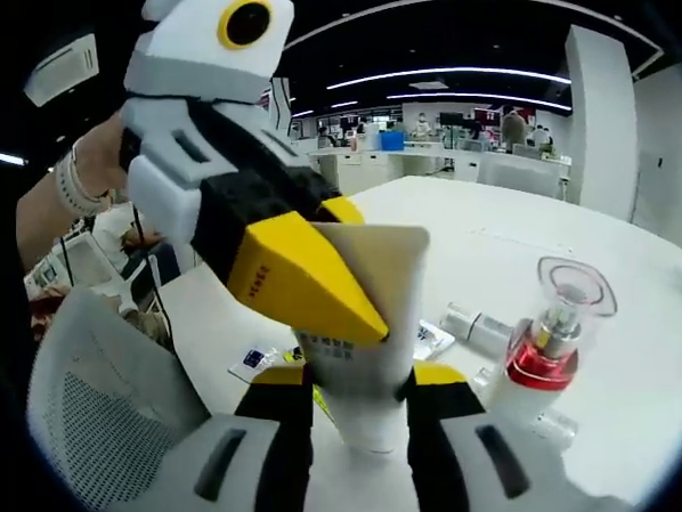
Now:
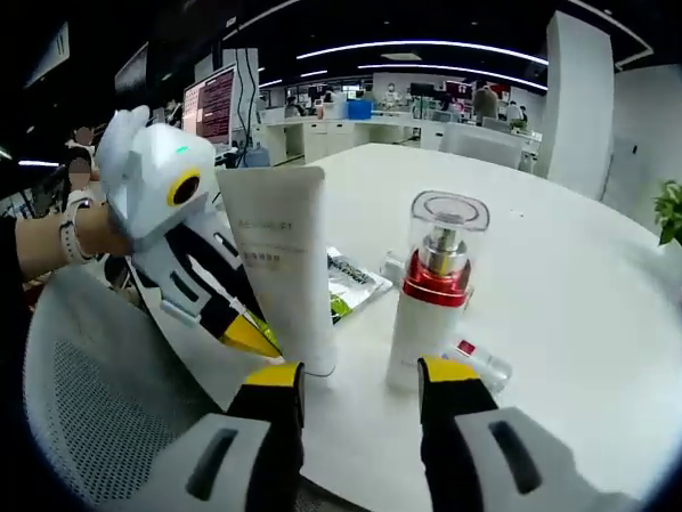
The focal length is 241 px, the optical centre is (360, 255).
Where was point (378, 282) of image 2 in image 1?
[438, 337]
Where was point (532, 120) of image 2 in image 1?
[558, 143]
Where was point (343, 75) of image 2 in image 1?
[374, 106]
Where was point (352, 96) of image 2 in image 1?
[383, 127]
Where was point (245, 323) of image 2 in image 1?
hidden
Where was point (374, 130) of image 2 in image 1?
[407, 161]
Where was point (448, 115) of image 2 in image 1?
[479, 144]
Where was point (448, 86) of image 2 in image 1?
[477, 113]
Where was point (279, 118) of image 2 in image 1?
[313, 148]
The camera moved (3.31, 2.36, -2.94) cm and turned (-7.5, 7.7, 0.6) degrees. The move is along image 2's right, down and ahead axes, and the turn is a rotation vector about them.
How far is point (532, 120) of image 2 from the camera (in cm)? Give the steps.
In image 1: (558, 143)
Lens distortion: too large to triangulate
Depth: about 355.5 cm
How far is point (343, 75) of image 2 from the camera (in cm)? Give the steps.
In image 1: (374, 106)
Lens distortion: too large to triangulate
Depth: about 439.7 cm
